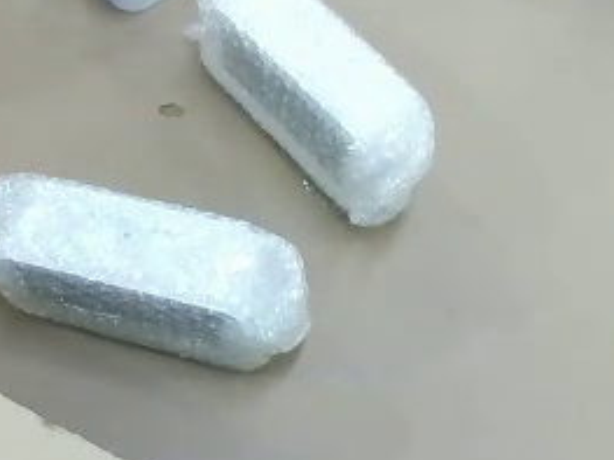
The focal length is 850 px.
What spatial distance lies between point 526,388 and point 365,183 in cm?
15.0

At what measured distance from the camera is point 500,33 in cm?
58.3

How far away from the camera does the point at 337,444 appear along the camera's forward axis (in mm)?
444

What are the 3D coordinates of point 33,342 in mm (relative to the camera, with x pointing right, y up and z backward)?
(-152, -62, -453)

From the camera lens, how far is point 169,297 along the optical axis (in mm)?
391

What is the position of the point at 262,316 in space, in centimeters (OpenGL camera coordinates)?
(-2.1, -4.1, -39.7)

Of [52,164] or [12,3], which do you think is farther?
[12,3]

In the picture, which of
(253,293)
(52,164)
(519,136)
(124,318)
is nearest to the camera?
(253,293)

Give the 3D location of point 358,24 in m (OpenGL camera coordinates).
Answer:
(0.038, 0.141, -0.574)

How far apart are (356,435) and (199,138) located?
205mm

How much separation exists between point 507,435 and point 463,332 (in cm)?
6.4

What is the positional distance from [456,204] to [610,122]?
140mm

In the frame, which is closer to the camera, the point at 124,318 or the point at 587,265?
the point at 124,318

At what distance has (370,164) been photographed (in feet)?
1.44

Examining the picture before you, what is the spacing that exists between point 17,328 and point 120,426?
8.4 centimetres

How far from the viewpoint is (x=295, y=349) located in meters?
0.47

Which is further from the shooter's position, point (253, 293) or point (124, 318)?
point (124, 318)

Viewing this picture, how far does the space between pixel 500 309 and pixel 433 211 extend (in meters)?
0.07

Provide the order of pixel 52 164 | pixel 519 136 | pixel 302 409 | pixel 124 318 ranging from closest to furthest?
pixel 124 318 → pixel 302 409 → pixel 52 164 → pixel 519 136

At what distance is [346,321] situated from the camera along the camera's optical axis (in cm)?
47.6

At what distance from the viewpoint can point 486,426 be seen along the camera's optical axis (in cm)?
45.8

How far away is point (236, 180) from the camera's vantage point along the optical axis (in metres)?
0.51

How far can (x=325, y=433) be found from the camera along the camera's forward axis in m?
0.45
